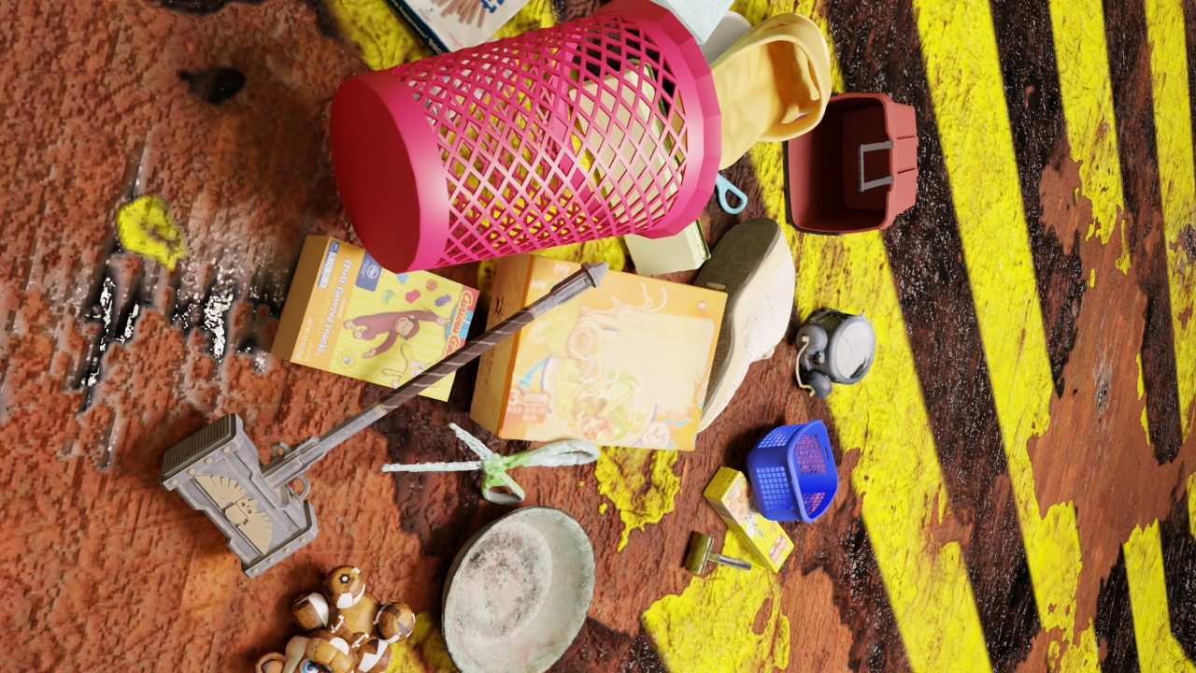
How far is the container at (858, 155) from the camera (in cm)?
89.8
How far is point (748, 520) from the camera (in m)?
0.934
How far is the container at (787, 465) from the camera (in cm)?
93.5
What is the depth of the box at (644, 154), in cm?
76.4
